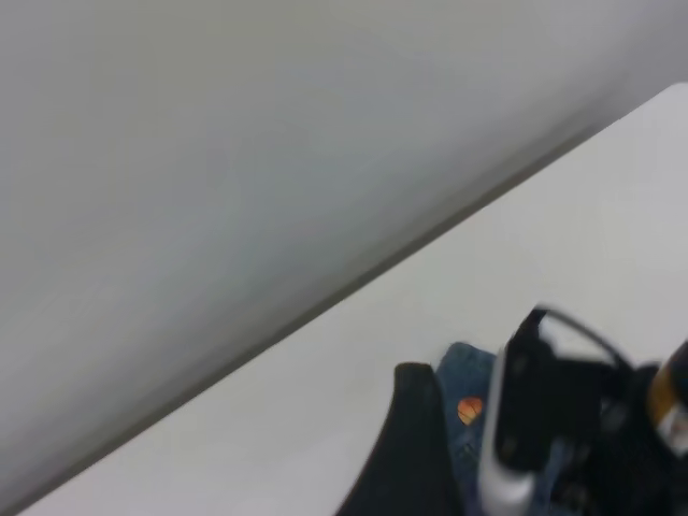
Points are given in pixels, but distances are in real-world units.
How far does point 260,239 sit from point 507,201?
0.277m

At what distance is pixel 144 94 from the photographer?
44.9 cm

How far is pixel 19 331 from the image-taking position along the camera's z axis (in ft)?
1.720

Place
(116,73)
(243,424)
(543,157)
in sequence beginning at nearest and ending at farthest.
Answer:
(116,73) < (243,424) < (543,157)

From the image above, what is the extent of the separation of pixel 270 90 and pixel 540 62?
354mm

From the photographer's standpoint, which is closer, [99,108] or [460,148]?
[99,108]

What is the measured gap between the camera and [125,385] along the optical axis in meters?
0.644

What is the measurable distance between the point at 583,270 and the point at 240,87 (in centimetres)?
38.1

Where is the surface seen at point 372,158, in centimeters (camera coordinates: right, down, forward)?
(2.1, -10.7, 65.3)

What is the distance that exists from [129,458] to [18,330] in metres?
0.153

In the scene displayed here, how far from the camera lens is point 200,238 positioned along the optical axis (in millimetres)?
577

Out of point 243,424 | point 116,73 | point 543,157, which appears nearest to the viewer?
point 116,73

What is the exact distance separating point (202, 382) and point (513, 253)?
359 millimetres

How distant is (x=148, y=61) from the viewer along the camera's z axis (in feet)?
1.426

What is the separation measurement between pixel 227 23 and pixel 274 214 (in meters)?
0.204

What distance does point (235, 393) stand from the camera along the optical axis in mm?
618

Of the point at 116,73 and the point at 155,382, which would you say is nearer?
the point at 116,73

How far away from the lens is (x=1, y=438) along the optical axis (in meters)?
0.591

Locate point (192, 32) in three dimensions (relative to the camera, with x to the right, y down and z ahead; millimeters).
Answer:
(-105, -155, 440)

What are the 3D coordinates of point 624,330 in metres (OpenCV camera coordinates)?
(0.253, 0.060, 0.616)

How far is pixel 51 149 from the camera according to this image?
0.436 metres

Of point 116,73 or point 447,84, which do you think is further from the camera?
point 447,84

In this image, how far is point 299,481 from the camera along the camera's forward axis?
0.562 m
